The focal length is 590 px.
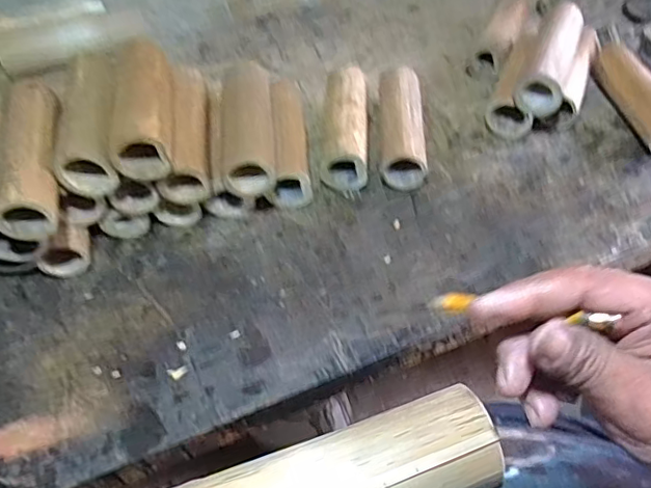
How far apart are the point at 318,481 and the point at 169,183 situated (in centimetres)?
47.9

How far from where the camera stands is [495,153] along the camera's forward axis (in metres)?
0.755

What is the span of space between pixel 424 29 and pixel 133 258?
0.580 meters

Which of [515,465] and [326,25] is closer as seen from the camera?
[515,465]

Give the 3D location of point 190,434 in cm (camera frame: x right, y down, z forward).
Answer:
(-12.2, 18.1, 57.2)

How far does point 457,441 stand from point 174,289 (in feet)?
1.531

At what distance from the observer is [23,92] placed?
2.271 feet

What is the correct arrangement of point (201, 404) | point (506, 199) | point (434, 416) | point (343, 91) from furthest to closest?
point (343, 91) > point (506, 199) > point (201, 404) > point (434, 416)

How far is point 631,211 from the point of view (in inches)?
25.92

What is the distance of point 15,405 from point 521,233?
0.553 metres

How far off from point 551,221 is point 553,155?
0.386ft

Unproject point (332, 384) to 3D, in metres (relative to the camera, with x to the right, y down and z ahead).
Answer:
(0.011, 0.147, 0.610)

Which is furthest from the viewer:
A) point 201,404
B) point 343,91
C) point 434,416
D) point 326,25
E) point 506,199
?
point 326,25

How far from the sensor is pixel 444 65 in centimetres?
90.3

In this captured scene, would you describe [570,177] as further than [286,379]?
Yes

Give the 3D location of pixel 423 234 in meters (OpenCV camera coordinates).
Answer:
(0.118, -0.010, 0.690)

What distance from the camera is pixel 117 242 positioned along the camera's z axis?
740mm

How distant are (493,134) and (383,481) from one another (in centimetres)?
59.5

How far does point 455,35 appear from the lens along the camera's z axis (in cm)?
95.9

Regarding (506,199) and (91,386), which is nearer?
(91,386)

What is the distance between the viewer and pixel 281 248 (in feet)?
2.306

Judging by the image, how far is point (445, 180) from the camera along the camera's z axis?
73.5 centimetres

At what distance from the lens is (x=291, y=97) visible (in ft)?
2.665
